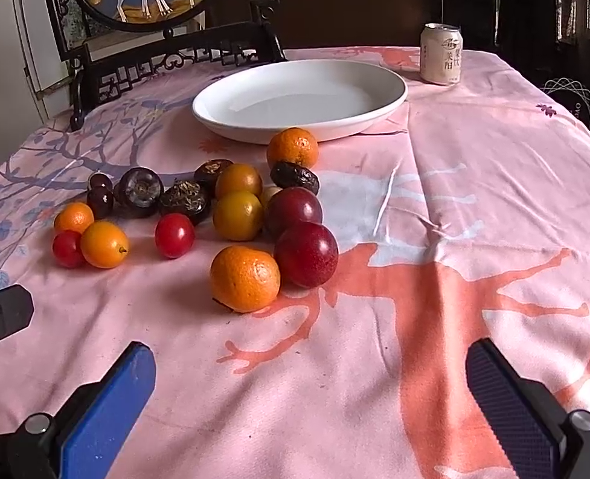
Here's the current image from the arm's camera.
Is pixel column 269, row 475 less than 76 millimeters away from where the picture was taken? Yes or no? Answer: No.
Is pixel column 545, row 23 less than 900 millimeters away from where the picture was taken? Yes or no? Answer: No.
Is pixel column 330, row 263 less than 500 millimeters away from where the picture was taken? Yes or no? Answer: Yes.
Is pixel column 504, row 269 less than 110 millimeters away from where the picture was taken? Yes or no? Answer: No.
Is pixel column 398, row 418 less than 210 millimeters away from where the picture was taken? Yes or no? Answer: Yes.
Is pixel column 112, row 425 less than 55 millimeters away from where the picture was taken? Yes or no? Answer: No.
